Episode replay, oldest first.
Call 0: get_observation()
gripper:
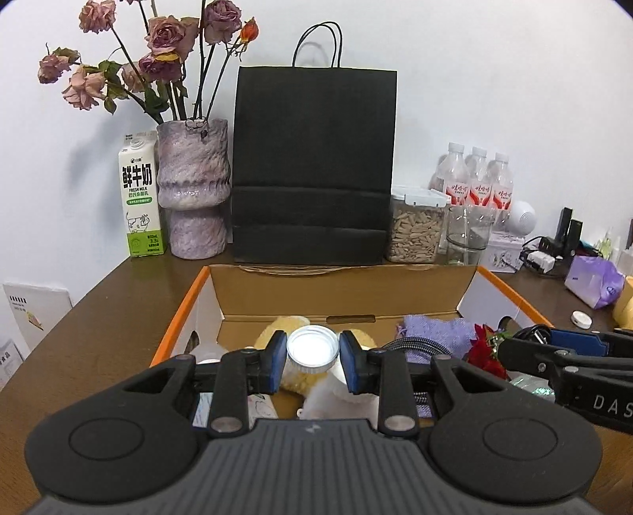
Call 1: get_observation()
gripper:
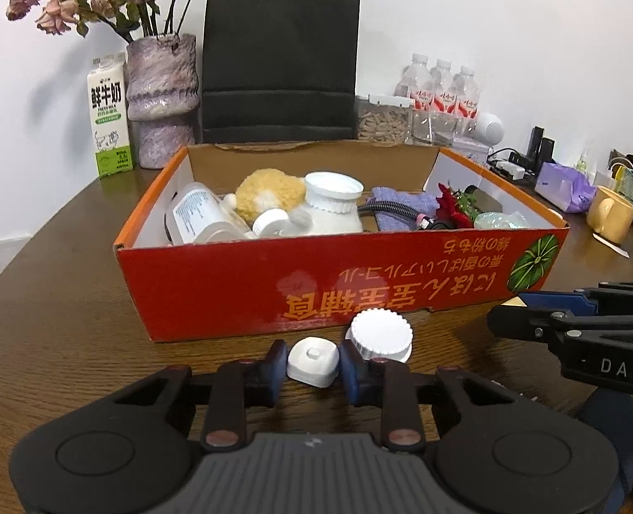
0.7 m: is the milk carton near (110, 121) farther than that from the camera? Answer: no
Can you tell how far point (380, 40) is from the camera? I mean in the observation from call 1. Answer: approx. 0.52 m
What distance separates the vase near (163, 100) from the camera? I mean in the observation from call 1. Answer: approx. 0.42 m
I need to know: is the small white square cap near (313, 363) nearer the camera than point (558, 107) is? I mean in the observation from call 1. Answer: yes
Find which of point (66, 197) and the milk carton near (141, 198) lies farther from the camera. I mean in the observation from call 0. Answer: point (66, 197)
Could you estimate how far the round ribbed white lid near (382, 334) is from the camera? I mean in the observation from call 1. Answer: approx. 0.17 m
